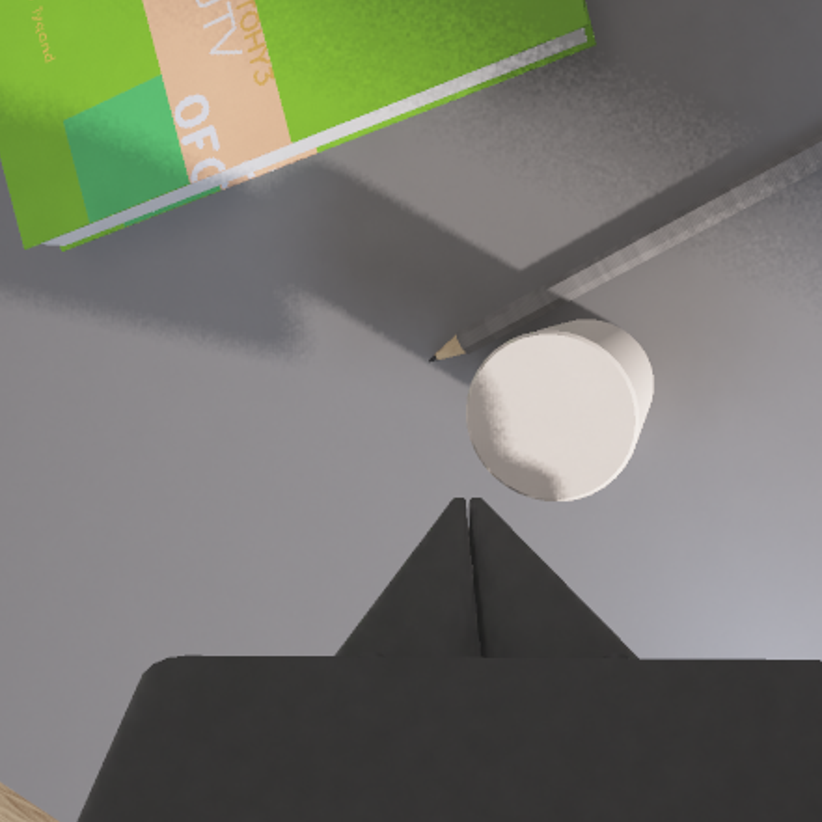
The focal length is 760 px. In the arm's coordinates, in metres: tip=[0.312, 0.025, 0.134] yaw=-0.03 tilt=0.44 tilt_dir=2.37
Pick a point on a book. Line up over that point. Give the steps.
Book: pixel (237, 17)
Where the gripper would land: (521, 465)
Gap right in the image: about -0.081 m
Gap up in the image: about 0.130 m
Image right, in the arm's axes = (cos(yaw), sin(yaw)) = (cos(-0.03), sin(-0.03)) = (1.000, -0.030)
Image up, in the arm's axes = (-sin(yaw), cos(yaw)) = (0.030, 1.000)
Move = gap right * image right + gap up * image up = -0.081 * (1.000, -0.030) + 0.130 * (0.030, 1.000) = (-0.077, 0.132) m
Target = tip + move = (0.312, 0.025) + (-0.077, 0.132) = (0.235, 0.157) m
Distance to move = sqrt((-0.077)^2 + 0.132^2) = 0.153 m
Lined up before moving (within 0.02 m)? 0.153 >= 0.02, so no
